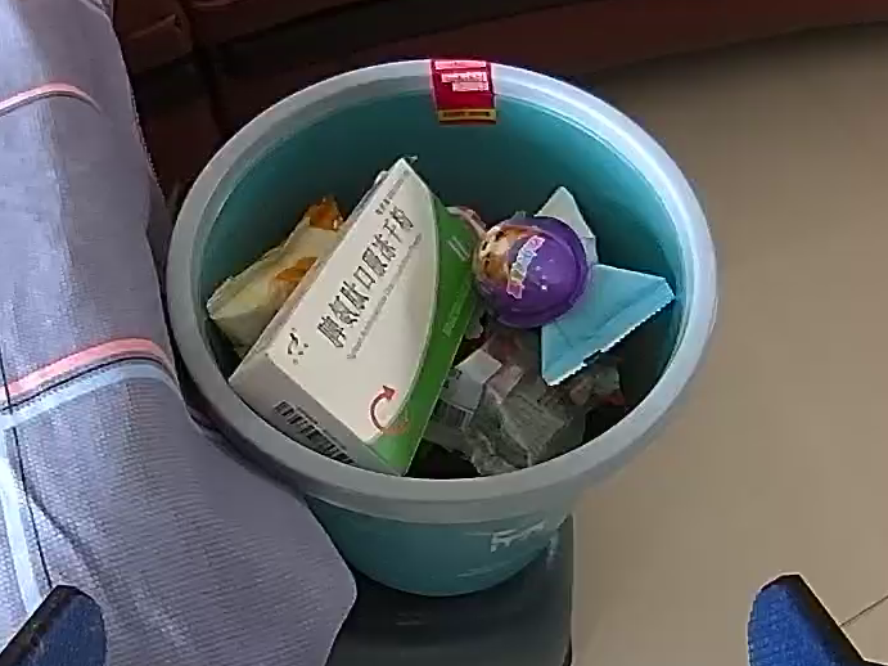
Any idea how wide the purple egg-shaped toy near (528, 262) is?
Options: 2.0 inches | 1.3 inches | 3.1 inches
2.0 inches
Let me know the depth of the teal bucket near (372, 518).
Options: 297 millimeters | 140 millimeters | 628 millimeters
297 millimeters
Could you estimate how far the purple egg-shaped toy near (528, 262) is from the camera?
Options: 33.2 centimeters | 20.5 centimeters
33.2 centimeters
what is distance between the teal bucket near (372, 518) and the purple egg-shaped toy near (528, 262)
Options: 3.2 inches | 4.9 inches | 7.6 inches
4.9 inches
